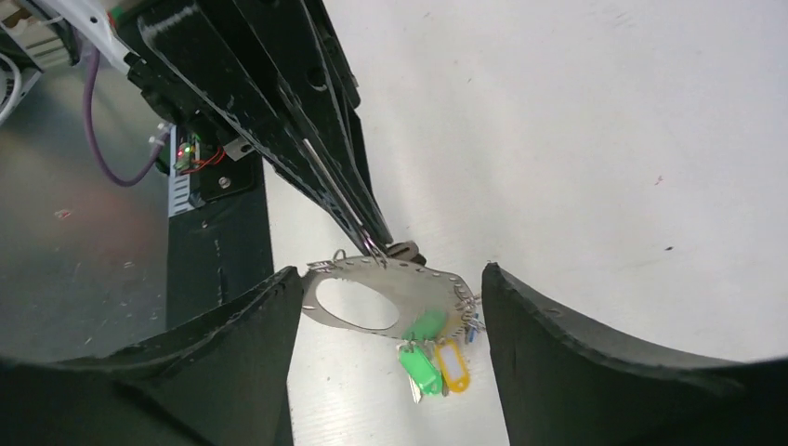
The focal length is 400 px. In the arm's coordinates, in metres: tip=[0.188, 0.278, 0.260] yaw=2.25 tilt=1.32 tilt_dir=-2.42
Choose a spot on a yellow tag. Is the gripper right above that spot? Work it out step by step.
Yellow tag: pixel (447, 352)
Going straight down, the gripper lands at: (418, 321)
Gap right in the image: about 0.008 m
Gap up in the image: about 0.003 m
Image right, in the arm's axes = (cos(yaw), sin(yaw)) = (cos(2.25), sin(2.25)) = (-0.628, 0.778)
Image up, in the arm's axes = (-sin(yaw), cos(yaw)) = (-0.778, -0.628)
Move = gap right * image right + gap up * image up = 0.008 * (-0.628, 0.778) + 0.003 * (-0.778, -0.628) = (-0.007, 0.004) m
New position = tip + move = (0.188, 0.278) + (-0.007, 0.004) = (0.181, 0.282) m
Length of the move = sqrt((-0.007)^2 + 0.004^2) = 0.008 m
Lined up (within 0.02 m)? 0.008 < 0.02, so yes
